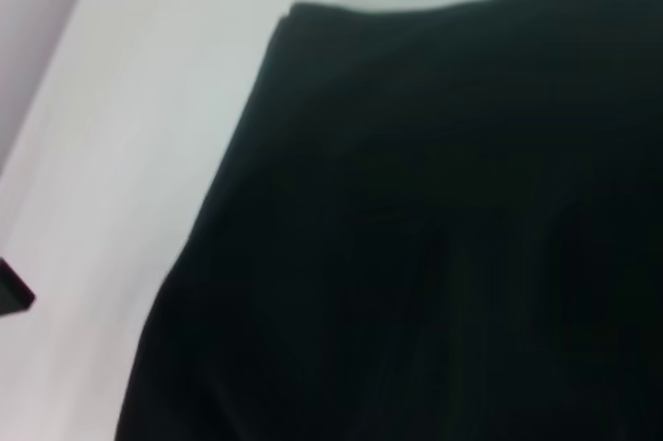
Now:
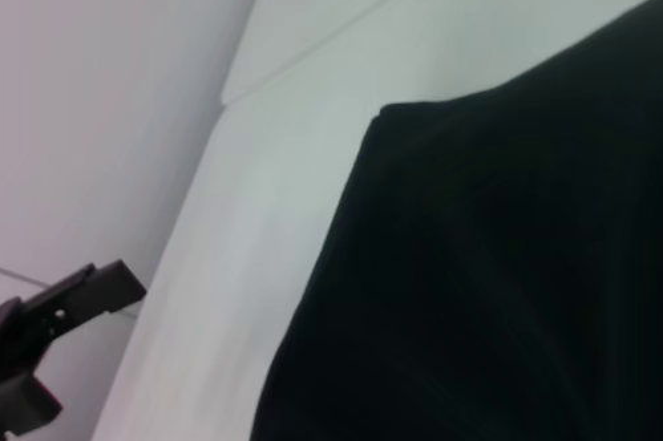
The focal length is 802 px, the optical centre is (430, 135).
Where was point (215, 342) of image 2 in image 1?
[100, 243]
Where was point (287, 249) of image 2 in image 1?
[195, 155]
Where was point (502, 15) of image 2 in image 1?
out of view
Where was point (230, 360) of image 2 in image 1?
[118, 272]
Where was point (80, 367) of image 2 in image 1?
out of view
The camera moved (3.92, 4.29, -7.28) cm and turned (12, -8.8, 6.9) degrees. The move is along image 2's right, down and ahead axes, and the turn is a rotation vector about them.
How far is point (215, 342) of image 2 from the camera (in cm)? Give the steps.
Same point in image 1: (100, 243)
Lens distortion: small
Corrected for the turn = (100, 243) rotated by (-12, 8.8, -6.9) degrees = (248, 444)
Disparity in y = 444 - 342 = 102 px
Pixels from centre = 444 - 135 = 309 px
Depth = (focal length * move down - pixels from centre * move ahead) / disparity = (802 * 4.29 - 309 * (-7.28)) / 102 = (3440.58 - (-2249.52)) / 102 = 5690.1 / 102 = 55.8 cm
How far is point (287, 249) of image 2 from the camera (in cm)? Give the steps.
Same point in image 1: (195, 155)
Lens distortion: small
Corrected for the turn = (195, 155) rotated by (-12, 8.8, -6.9) degrees = (333, 344)
Disparity in y = 344 - 249 = 95 px
Pixels from centre = 344 - 135 = 209 px
Depth = (focal length * move down - pixels from centre * move ahead) / disparity = (802 * 4.29 - 209 * (-7.28)) / 95 = (3440.58 - (-1521.52)) / 95 = 4962.1 / 95 = 52.2 cm
